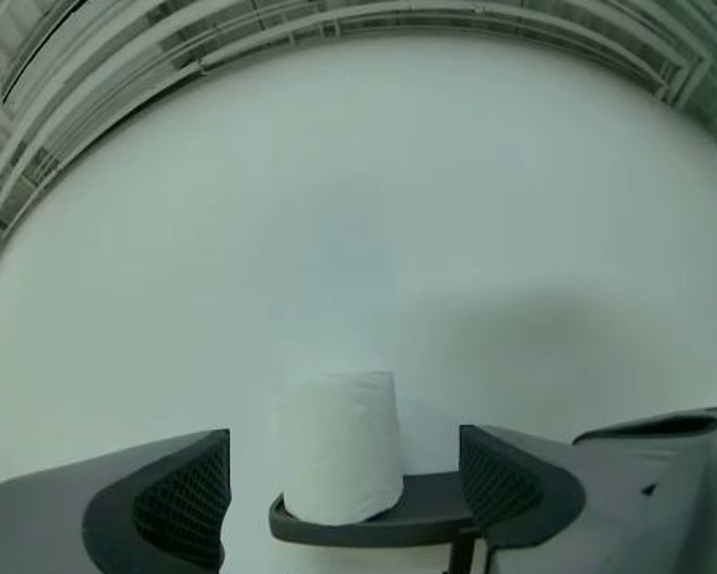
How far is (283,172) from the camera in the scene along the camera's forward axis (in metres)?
0.42

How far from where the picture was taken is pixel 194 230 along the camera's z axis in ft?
1.29

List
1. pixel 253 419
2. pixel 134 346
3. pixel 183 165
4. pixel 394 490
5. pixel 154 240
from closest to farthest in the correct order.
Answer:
pixel 394 490 → pixel 253 419 → pixel 134 346 → pixel 154 240 → pixel 183 165

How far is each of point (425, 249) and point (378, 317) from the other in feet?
0.37

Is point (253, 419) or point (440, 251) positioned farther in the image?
point (440, 251)

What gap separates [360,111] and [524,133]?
35.6 centimetres

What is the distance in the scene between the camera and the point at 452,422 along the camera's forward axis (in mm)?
221

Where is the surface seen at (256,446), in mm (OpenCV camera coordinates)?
(-120, 186, 230)

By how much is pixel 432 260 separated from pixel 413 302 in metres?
0.06

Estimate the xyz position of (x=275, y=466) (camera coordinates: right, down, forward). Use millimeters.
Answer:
(-95, 205, 219)

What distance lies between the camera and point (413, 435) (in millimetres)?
221

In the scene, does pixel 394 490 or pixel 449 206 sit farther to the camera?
pixel 449 206

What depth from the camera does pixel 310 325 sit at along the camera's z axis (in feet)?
0.94

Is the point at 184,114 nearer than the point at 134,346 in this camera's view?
No

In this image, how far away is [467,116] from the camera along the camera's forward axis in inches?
17.77

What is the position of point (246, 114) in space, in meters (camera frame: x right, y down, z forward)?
(-0.310, -0.503, 0.581)

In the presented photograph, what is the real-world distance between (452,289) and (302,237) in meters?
0.22

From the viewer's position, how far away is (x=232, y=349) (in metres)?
0.28

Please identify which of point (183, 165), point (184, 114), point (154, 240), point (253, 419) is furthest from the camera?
point (184, 114)

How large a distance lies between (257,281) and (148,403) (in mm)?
261

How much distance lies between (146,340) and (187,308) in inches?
3.99

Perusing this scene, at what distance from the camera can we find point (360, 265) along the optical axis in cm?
31.2

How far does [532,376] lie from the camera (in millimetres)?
229
